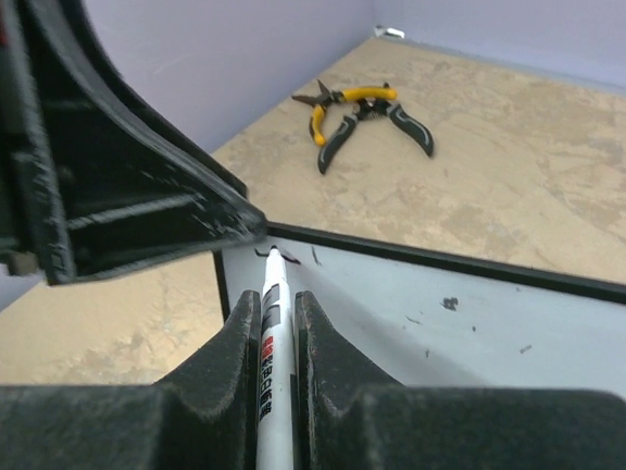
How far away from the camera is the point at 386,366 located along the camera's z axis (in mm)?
208

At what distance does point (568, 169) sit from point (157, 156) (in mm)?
430

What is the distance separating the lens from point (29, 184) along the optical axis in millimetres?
146

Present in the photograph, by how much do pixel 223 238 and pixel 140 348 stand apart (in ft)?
1.015

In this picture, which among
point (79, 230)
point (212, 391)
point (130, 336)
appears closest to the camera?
point (212, 391)

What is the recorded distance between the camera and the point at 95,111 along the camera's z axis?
0.495ft

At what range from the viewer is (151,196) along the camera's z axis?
17.1 cm

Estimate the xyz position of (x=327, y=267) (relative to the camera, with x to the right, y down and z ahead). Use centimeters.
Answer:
(0.6, 1.4, 20.3)

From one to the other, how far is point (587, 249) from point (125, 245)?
14.89 inches

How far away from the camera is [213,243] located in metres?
0.188

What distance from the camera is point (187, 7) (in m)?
0.558

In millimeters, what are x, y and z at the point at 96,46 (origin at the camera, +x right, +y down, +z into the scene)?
(-87, -76, 186)

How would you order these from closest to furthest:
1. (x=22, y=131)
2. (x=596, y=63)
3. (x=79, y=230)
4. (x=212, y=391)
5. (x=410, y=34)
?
1. (x=212, y=391)
2. (x=22, y=131)
3. (x=79, y=230)
4. (x=596, y=63)
5. (x=410, y=34)

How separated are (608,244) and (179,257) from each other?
37.1cm

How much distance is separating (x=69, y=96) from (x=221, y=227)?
0.232 ft

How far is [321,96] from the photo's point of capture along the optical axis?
0.638m

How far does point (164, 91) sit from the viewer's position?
22.82 inches

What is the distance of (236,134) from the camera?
0.680 m

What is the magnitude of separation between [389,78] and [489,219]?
0.939 feet

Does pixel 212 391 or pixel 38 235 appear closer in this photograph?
pixel 212 391

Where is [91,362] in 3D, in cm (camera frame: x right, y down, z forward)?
(-22.0, 12.7, 45.0)

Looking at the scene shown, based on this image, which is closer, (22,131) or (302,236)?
(22,131)

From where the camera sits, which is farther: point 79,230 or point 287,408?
point 79,230
